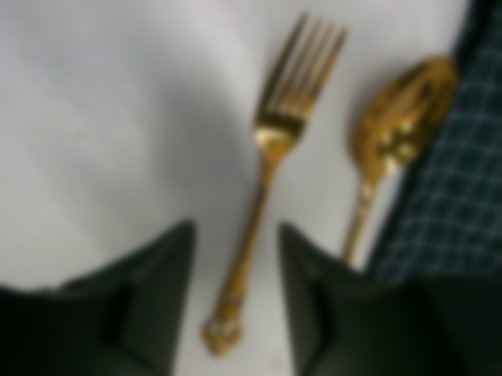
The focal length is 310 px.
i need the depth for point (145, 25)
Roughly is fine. 135 mm, roughly.
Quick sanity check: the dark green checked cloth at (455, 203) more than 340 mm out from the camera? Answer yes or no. No
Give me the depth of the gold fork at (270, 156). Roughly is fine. Maybe 162 mm.
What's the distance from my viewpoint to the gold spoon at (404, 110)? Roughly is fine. Its depth is about 140 mm.
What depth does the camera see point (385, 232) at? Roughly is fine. Roughly 188 mm from the viewpoint.
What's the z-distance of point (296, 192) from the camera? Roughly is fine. About 173 mm from the camera.
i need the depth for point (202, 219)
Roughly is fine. Maybe 170 mm.
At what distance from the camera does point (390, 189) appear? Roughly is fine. Point (390, 189) sits about 181 mm away.
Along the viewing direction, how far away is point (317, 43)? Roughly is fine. It's about 148 mm away.
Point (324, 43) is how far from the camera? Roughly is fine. That's 146 mm.
